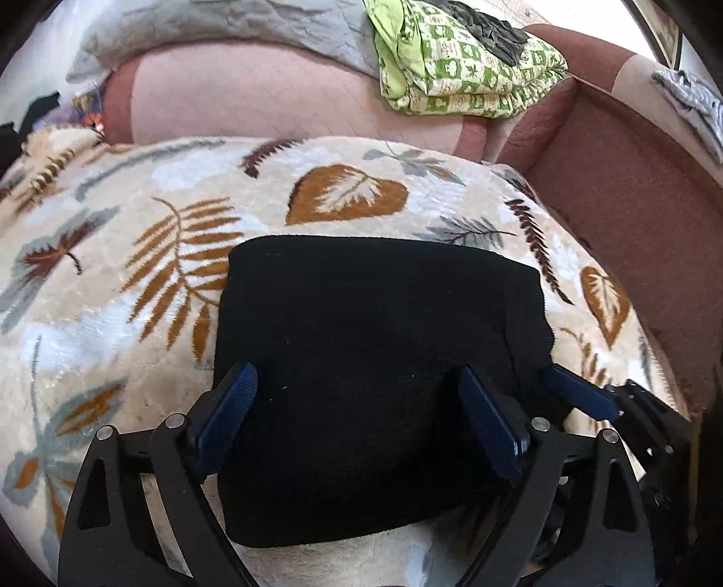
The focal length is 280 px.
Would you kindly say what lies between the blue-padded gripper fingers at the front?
A piece of black cloth
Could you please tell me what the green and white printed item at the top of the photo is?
Folded fabric
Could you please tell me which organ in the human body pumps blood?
The heart
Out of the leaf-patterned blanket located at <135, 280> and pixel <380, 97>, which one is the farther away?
Pixel <380, 97> is farther.
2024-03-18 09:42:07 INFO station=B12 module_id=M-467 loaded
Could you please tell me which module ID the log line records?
M-467
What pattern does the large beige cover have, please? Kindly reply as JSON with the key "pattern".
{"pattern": "leaves"}
